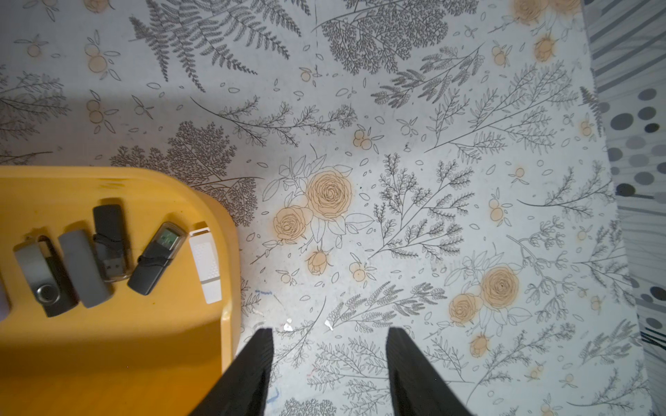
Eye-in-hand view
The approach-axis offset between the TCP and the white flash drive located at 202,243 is 8.7 cm.
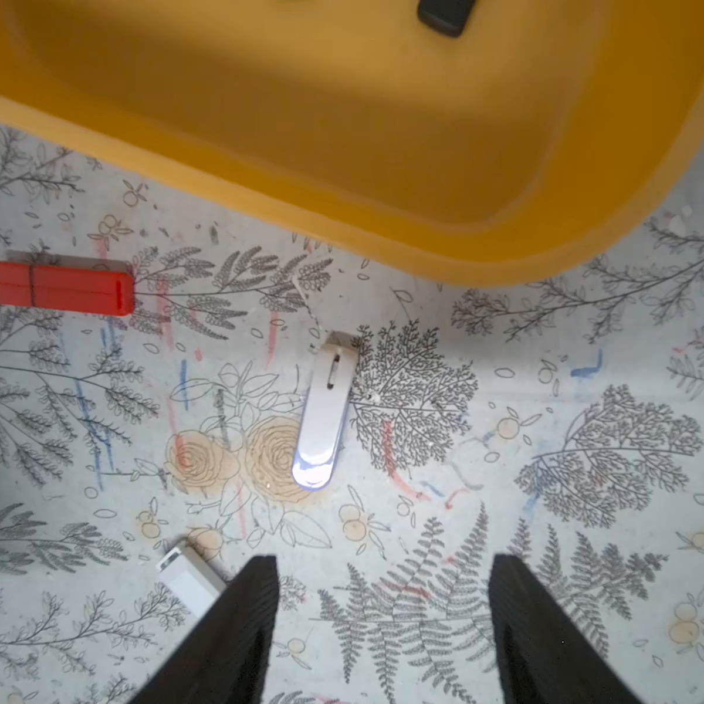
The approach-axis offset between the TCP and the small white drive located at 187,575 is 5.6 cm.
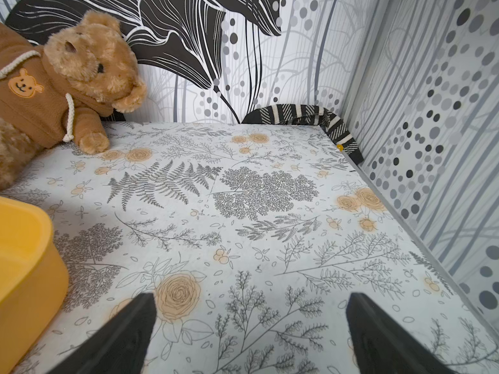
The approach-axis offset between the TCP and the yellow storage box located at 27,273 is 3.0 cm.
